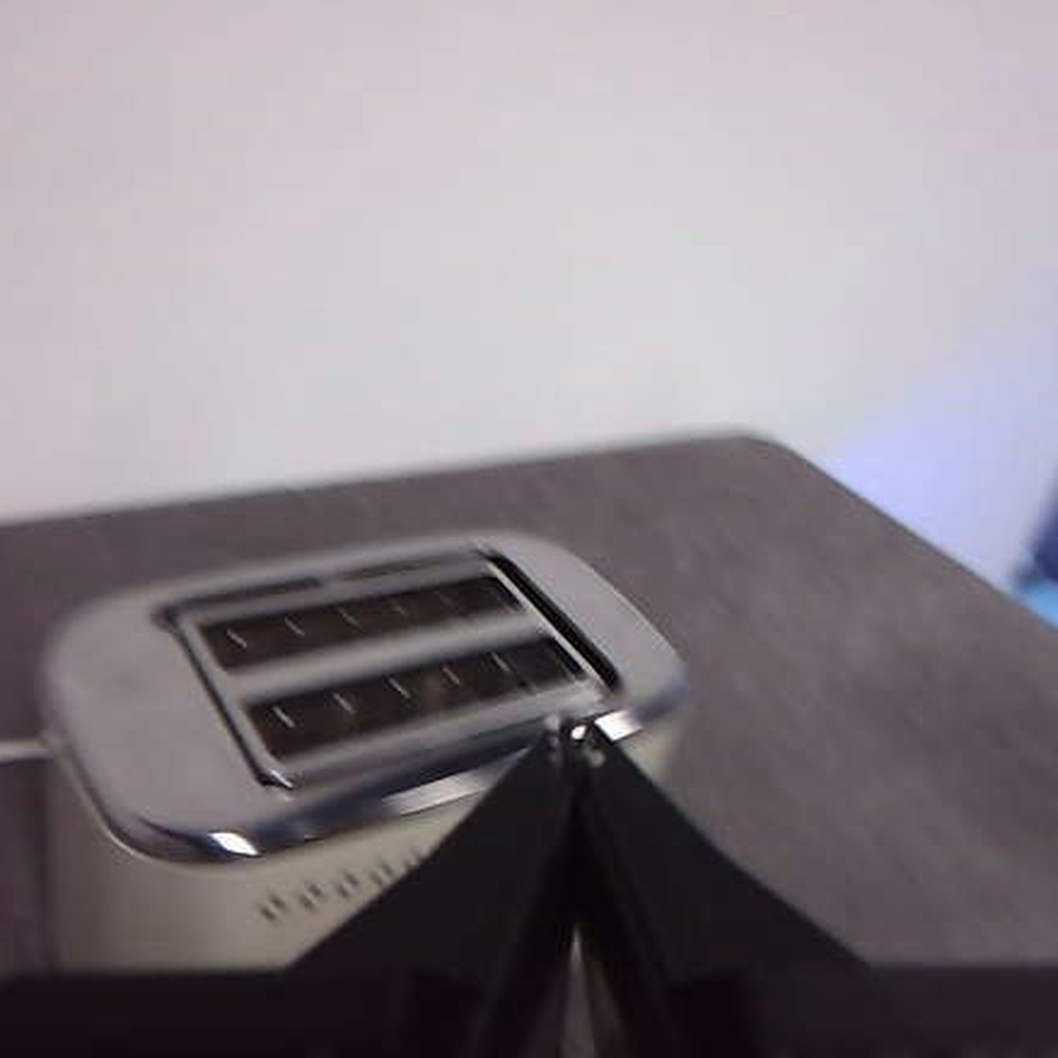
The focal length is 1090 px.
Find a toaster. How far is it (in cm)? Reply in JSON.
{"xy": [274, 730], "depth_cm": 39.8}
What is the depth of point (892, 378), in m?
1.250
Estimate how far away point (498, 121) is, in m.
0.819
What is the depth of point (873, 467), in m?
1.322
